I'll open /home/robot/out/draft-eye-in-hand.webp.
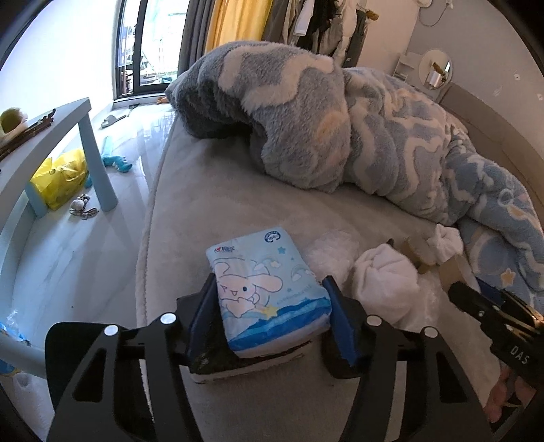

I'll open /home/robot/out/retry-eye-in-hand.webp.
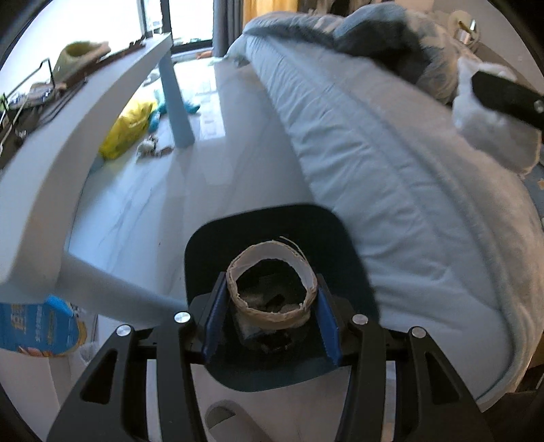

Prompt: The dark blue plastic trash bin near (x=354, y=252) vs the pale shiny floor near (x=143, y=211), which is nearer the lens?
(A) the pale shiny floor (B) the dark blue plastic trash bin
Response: B

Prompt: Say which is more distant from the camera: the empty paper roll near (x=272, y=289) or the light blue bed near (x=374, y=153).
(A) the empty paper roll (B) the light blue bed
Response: A

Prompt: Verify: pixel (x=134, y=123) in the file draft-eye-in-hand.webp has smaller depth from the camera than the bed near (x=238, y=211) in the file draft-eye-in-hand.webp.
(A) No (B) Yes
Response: A

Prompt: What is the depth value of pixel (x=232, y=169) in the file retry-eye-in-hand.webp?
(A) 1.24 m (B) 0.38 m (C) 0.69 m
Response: C

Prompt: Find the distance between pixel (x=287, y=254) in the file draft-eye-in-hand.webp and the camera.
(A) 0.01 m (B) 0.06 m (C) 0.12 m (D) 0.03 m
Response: C

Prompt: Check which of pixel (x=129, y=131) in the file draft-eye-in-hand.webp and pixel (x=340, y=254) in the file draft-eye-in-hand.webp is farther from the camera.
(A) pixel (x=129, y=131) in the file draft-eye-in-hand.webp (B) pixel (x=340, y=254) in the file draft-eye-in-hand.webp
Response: A

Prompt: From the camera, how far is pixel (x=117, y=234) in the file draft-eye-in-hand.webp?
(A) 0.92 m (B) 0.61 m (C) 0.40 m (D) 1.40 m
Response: B

